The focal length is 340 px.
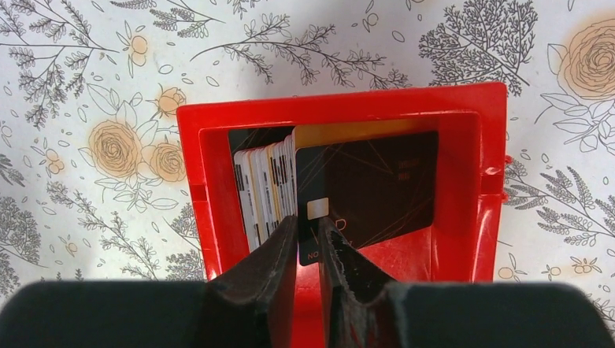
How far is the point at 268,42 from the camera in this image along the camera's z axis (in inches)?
7.66

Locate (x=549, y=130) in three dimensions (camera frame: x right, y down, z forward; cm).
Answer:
(13.0, -2.4, 18.1)

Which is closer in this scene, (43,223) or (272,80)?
(272,80)

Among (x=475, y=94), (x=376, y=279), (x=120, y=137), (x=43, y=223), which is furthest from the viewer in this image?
(x=43, y=223)

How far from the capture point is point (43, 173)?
0.245 meters

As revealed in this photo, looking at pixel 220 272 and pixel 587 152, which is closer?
pixel 220 272

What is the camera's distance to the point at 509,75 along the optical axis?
0.584 ft

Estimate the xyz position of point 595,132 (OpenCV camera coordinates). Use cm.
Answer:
(15.3, -2.2, 17.8)

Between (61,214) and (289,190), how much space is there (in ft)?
0.678

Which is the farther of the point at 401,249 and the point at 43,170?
the point at 43,170

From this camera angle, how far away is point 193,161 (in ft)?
0.442

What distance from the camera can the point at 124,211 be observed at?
0.241 meters

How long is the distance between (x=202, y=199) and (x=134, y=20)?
135 millimetres

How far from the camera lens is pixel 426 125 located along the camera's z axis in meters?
0.155

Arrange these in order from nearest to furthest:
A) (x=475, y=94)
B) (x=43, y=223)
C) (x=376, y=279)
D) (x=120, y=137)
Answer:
(x=376, y=279), (x=475, y=94), (x=120, y=137), (x=43, y=223)

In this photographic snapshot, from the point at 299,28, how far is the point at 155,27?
8.7 cm

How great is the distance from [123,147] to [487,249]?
224 mm

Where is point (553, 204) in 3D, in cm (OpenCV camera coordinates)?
(14.0, 1.7, 19.1)

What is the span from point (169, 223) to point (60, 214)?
0.089m

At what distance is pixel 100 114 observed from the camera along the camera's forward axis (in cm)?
22.5

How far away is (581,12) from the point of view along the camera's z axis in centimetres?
16.5

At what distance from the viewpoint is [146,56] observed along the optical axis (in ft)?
0.685

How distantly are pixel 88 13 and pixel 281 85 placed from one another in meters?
0.127
